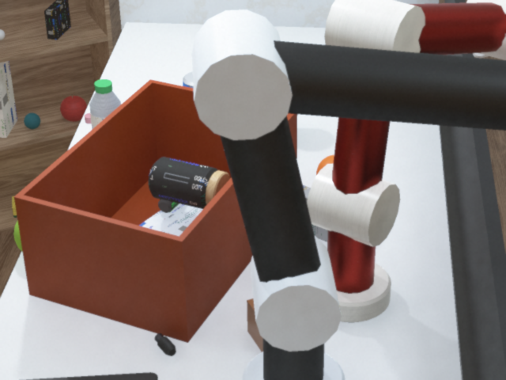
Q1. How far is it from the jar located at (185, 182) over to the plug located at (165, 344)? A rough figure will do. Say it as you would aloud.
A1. twenty-four centimetres

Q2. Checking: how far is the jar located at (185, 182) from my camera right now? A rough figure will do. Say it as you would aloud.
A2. one hundred sixty centimetres

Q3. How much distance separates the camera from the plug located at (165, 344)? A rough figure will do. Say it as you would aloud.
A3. one hundred fifty centimetres

